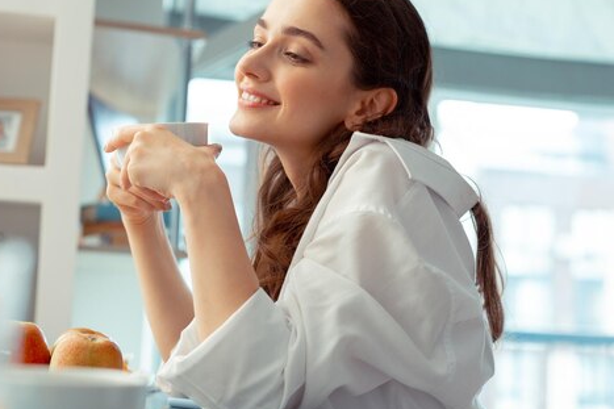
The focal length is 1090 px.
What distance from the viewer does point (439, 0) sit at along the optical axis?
4495 mm

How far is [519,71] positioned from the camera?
4590 mm

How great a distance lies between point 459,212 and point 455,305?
0.63 feet

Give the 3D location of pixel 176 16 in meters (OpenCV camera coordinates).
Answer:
(-0.50, -0.72, 4.20)

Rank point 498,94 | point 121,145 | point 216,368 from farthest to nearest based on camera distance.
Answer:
point 498,94 → point 121,145 → point 216,368

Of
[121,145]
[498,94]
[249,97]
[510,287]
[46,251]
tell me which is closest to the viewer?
[121,145]

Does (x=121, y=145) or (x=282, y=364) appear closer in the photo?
(x=282, y=364)

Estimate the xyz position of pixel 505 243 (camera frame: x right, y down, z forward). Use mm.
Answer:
(1108, 220, 6093)

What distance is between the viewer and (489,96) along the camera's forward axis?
4.61 m

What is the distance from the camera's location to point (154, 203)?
132 centimetres

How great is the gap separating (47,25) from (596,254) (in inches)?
159

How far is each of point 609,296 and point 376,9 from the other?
189 inches

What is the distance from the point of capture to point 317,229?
1.18 m

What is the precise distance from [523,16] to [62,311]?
2643 millimetres

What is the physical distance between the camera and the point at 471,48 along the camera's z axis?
14.9 ft

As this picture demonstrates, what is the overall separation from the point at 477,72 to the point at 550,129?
1.54 m

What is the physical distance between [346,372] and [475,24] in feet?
12.0

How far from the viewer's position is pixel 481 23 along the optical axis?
453 cm

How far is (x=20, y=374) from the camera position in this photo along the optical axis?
1.79ft

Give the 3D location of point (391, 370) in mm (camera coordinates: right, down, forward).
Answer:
(81, 160, 1058)

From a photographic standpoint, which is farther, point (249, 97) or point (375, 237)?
point (249, 97)

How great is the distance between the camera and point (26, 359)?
1043mm
